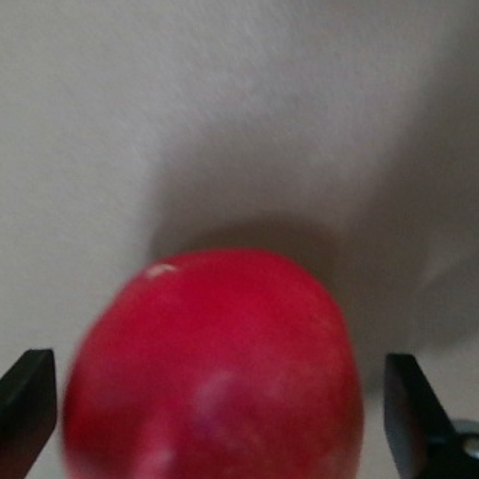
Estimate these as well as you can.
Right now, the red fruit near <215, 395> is 5.0 centimeters from the gripper tips.
